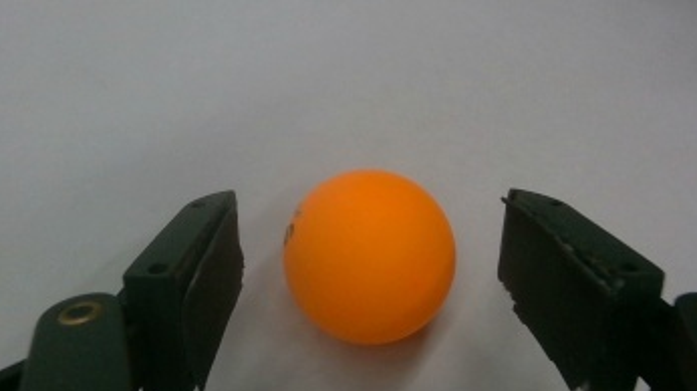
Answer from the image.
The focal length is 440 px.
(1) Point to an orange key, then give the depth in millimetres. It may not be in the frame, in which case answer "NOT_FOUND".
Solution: NOT_FOUND
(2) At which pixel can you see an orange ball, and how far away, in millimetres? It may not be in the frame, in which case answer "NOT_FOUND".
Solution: x=369, y=254, 87 millimetres
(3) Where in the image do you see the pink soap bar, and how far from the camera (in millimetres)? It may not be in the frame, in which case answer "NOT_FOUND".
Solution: NOT_FOUND
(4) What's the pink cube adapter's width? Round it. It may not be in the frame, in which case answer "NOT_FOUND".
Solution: NOT_FOUND
